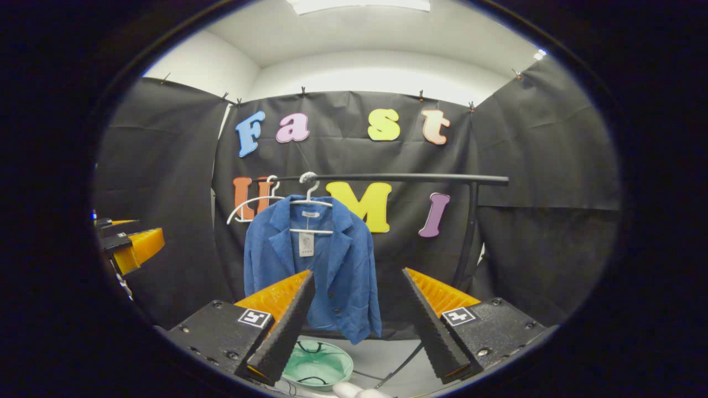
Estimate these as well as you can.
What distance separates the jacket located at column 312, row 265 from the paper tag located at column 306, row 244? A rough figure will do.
9 cm
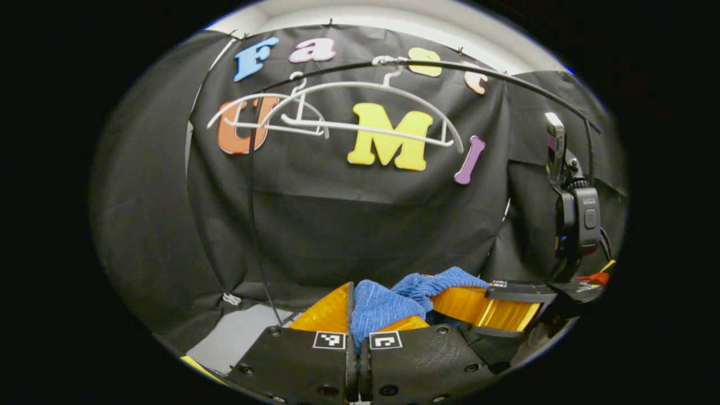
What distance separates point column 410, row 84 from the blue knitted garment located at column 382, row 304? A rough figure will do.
86 cm
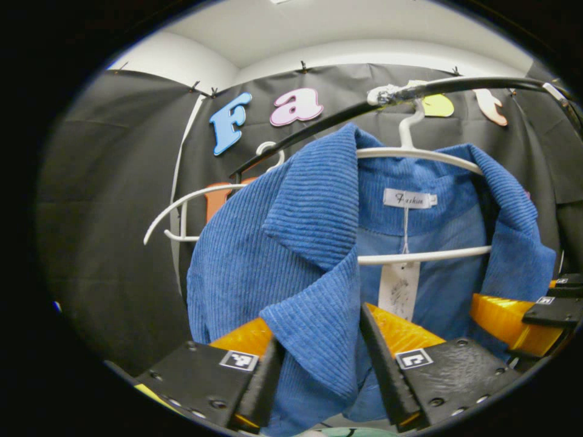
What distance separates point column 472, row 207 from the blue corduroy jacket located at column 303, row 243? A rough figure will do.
15 cm
